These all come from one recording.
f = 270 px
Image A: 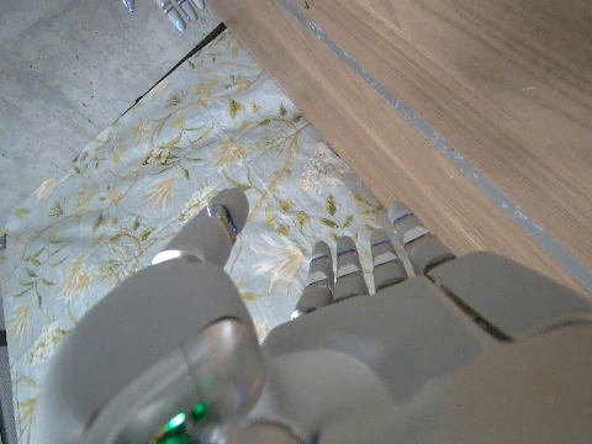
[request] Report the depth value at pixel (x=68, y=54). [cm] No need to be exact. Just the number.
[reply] 80
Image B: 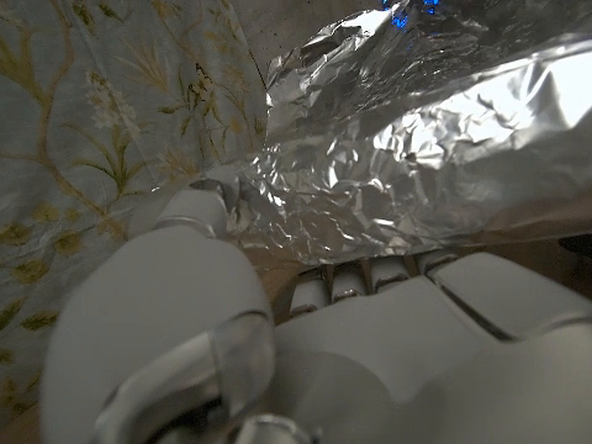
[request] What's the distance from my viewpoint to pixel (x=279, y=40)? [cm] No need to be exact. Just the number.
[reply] 87
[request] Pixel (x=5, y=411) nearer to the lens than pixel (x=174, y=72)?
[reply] yes
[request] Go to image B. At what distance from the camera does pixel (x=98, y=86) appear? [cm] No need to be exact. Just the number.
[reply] 45
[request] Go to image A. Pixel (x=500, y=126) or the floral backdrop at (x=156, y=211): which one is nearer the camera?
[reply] pixel (x=500, y=126)
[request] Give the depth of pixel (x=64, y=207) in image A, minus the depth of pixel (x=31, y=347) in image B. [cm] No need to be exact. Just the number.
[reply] 44
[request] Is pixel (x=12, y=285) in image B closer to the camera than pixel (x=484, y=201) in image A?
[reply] no
